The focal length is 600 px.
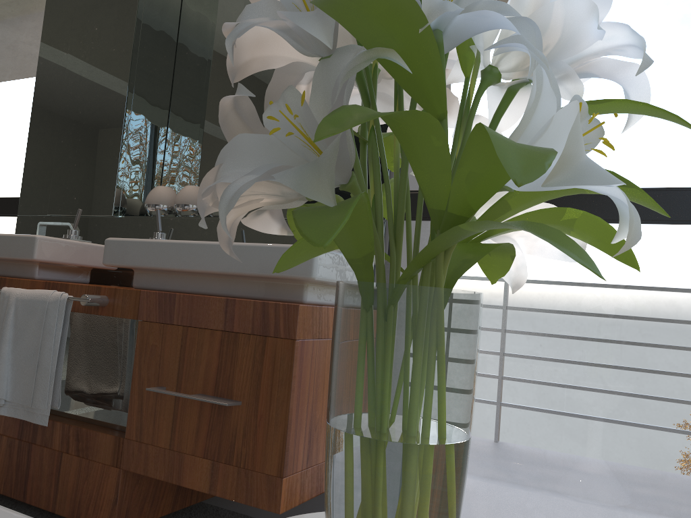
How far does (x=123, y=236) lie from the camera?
7.71ft

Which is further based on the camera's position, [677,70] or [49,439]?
[677,70]

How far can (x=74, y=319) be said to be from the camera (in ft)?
5.98

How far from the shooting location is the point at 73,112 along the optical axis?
8.36 ft

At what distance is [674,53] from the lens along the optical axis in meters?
3.76

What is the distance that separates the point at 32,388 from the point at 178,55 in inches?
62.3

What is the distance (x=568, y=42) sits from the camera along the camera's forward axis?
22.6 inches

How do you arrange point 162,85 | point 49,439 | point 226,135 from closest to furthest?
point 226,135 → point 49,439 → point 162,85

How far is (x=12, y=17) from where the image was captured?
7623 mm

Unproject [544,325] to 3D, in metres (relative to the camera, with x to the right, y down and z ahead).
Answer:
(1.28, 0.47, 3.85)

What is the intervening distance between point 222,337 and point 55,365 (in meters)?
0.51

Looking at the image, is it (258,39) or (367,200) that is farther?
(258,39)

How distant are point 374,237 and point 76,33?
254 centimetres

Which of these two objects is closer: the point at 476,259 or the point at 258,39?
the point at 476,259

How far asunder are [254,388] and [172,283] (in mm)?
476

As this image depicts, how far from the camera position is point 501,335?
7.25m

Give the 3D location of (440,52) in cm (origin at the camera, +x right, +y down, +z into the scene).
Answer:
(8, -17, 51)

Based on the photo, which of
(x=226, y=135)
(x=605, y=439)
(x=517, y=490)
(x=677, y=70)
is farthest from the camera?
(x=517, y=490)

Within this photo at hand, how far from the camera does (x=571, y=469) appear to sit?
6565mm

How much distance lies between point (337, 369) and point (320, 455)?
42.1 inches

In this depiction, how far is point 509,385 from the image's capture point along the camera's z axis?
12.2ft

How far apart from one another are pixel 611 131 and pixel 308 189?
3994mm

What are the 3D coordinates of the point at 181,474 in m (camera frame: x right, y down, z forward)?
(-0.41, 0.56, 1.51)
